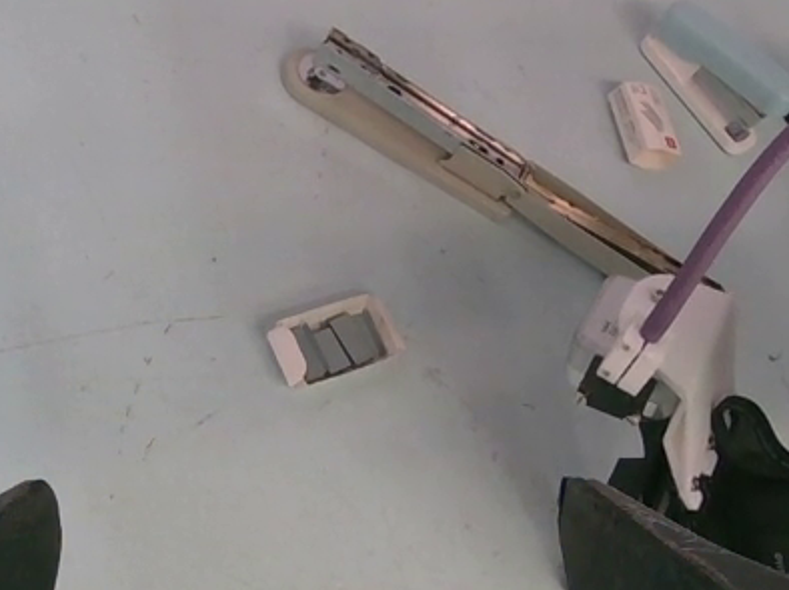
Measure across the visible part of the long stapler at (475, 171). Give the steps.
Physical size ≈ 3.8 cm
Opposite edges: (458, 198), (497, 140)
Size in the image = √((497 - 458)² + (198 - 140)²) = 70 px
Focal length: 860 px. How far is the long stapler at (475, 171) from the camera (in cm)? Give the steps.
Depth = focal length · physical size / size in the image = 860 · 3.8 / 70 = 46.7 cm
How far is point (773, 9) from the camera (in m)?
0.667
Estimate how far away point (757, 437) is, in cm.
32.7
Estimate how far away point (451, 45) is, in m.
0.538
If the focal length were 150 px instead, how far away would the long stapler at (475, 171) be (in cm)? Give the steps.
Depth = focal length · physical size / size in the image = 150 · 3.8 / 70 = 8.1 cm
